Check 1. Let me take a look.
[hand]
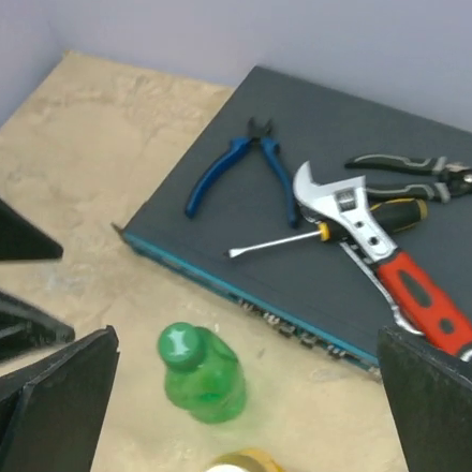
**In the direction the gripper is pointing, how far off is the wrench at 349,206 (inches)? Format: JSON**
{"value_in": 10.3}

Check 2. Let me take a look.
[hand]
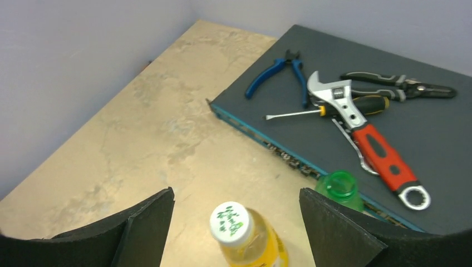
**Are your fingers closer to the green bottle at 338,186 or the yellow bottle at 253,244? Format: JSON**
{"value": "yellow bottle"}

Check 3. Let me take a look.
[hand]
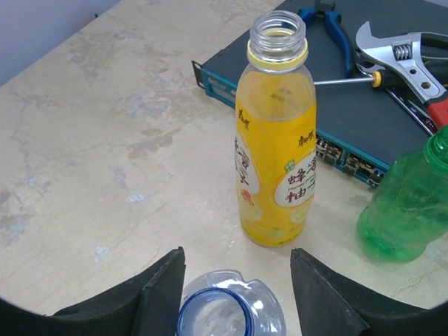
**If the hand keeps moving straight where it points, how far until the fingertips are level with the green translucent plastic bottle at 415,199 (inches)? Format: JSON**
{"value_in": 2.6}

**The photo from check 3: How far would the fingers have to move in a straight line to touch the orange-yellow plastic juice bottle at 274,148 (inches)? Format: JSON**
{"value_in": 3.1}

